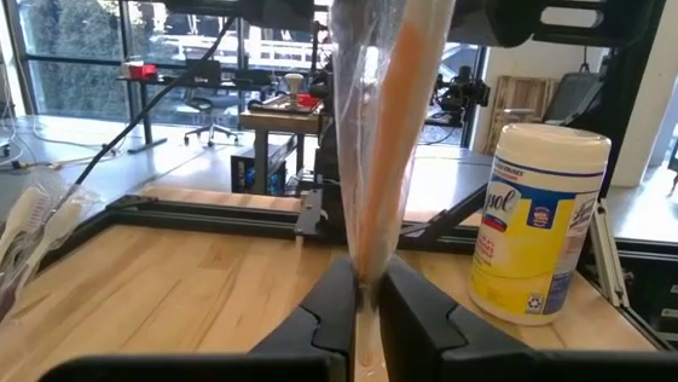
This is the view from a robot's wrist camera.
Looking at this photo, what's the depth of the spot at pixel (65, 15)? Roughly is fine.
approximately 4.2 metres
Looking at this photo, what's the depth of the spot at pixel (184, 157)? Roughly is fine.
approximately 3.9 metres
Looking at this photo, what's the depth of the spot at pixel (260, 239)? Roughly is fine.
approximately 0.6 metres
Looking at this photo, what's the depth of the spot at pixel (603, 299)? Roughly is fine.
approximately 0.5 metres
Looking at this photo, what's the depth of the spot at pixel (148, 13)? Roughly is fine.
approximately 4.1 metres
Looking at this photo, what's the depth of the spot at pixel (12, 135)? Roughly is fine.
approximately 3.9 metres
How far is the spot at pixel (92, 1) from where the picture was taken? Roughly is fine.
approximately 4.1 metres
